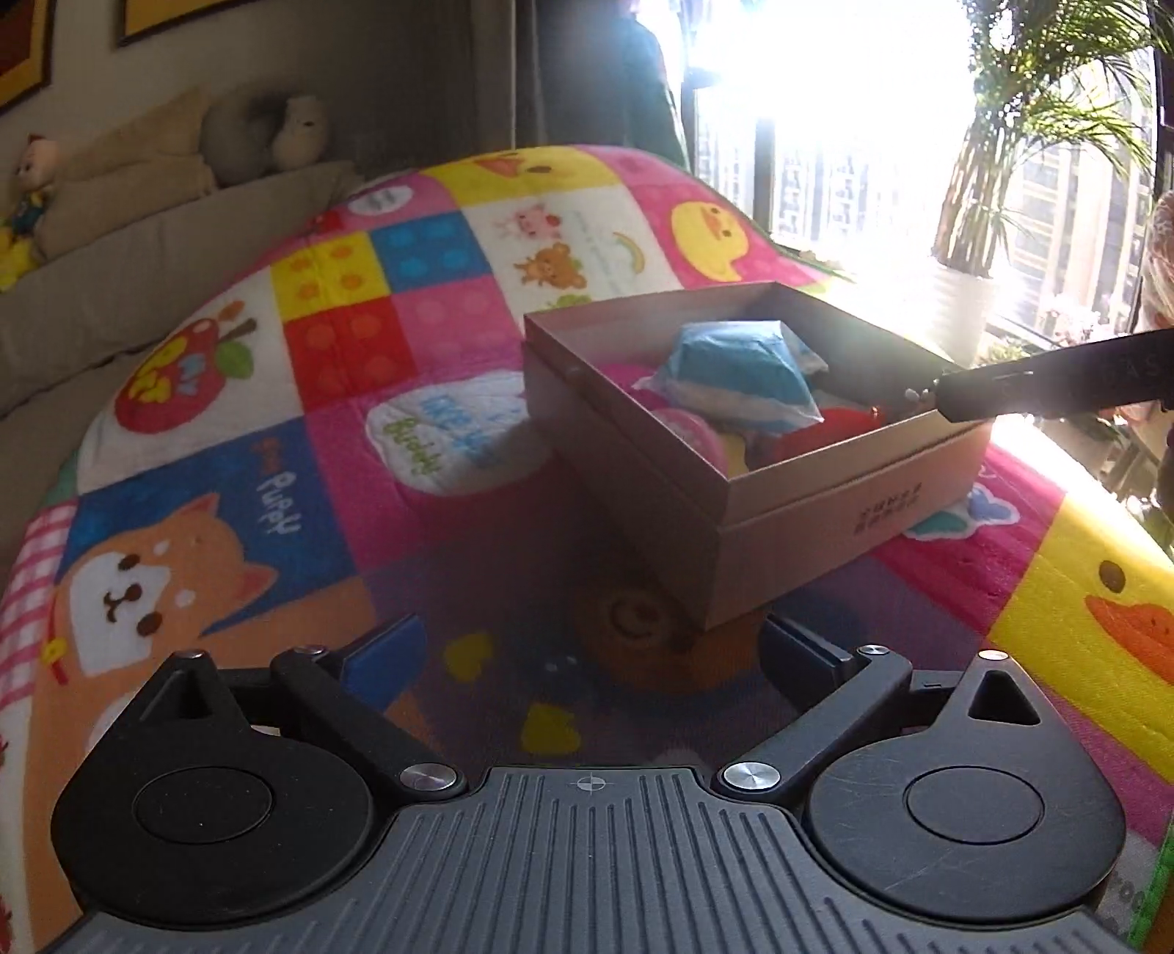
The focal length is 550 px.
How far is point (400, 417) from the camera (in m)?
0.353
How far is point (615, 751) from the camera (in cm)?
16.2
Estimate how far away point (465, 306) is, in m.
0.454
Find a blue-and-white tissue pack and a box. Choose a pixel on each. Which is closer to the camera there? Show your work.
Blue-and-white tissue pack: at (743, 376), depth ≈ 23.4 cm
Box: at (723, 544), depth ≈ 17.8 cm
Depths: 17.8 < 23.4
Closer to the camera: box
